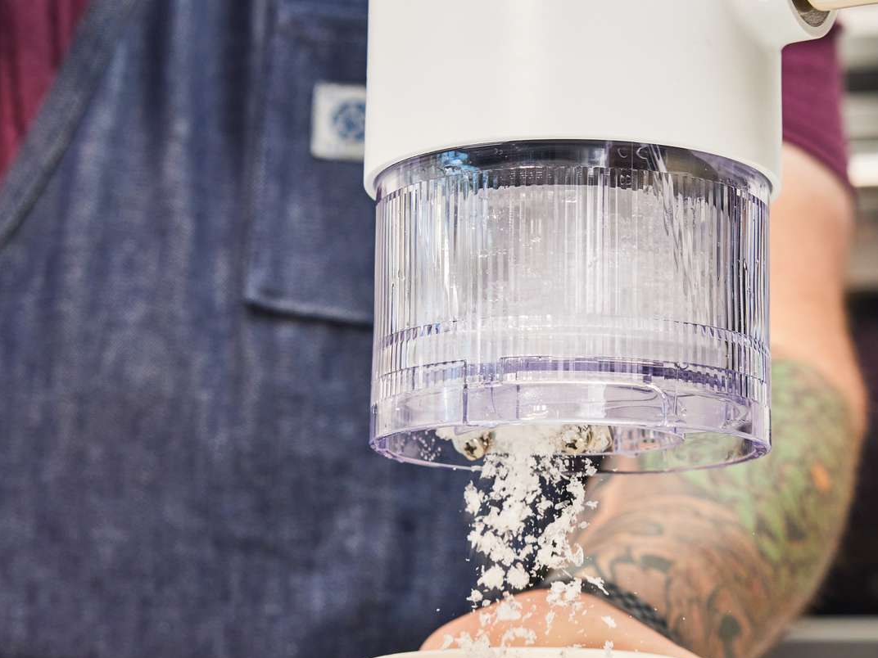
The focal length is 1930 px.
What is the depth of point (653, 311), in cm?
49.9
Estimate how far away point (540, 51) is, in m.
0.489
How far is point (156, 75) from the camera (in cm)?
85.8
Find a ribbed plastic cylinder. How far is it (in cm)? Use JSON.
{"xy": [574, 304], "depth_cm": 49.7}
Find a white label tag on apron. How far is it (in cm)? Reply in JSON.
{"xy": [338, 122], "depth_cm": 83.3}
